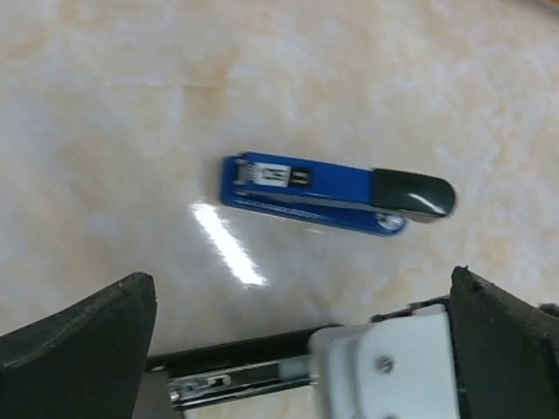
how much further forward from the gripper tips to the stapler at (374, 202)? 13.2 cm
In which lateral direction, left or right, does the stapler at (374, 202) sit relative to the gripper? right
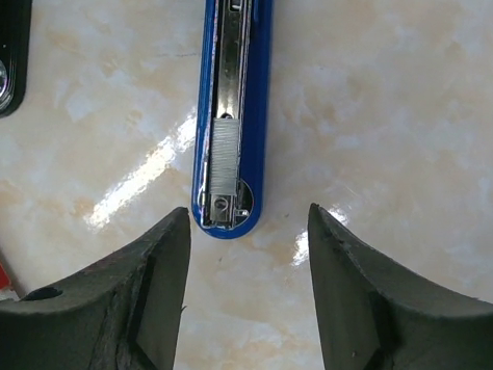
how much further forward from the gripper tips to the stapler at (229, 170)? 3.7 cm
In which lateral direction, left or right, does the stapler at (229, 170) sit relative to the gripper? left
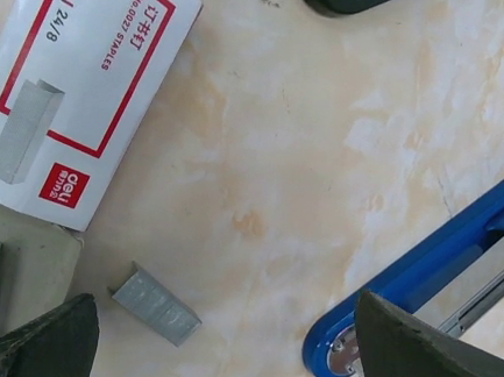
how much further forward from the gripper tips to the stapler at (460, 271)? 4.0 cm
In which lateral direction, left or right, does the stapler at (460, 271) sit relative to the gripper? right
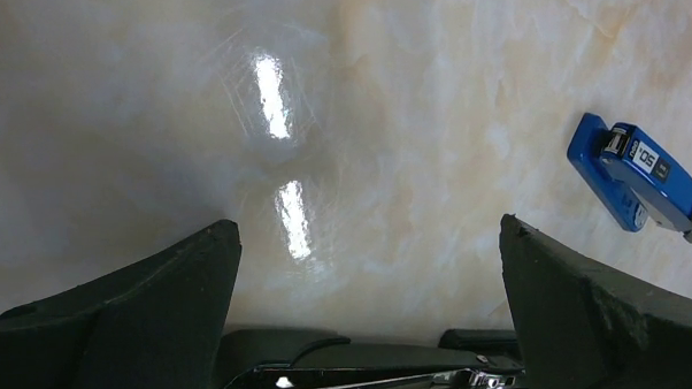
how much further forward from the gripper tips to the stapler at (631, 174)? 9.3 cm
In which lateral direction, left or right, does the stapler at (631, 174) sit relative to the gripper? right
